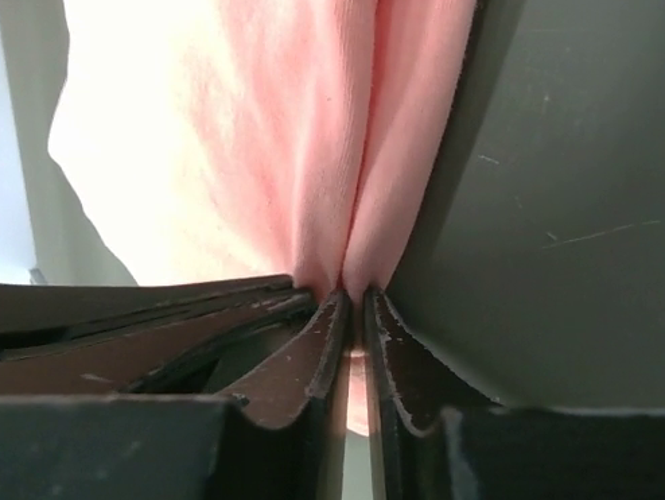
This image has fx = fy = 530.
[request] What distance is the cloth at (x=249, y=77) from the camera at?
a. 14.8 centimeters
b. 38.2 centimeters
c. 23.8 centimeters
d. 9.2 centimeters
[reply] a
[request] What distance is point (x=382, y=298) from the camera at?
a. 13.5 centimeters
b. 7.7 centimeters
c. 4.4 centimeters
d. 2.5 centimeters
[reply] a
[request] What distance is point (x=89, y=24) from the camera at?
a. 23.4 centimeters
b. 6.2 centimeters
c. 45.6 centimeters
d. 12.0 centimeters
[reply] a
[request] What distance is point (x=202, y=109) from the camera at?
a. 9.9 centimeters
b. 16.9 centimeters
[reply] b
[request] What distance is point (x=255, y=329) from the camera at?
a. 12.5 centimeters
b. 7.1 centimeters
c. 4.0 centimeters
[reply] a
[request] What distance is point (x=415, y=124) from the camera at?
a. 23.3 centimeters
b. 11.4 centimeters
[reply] b
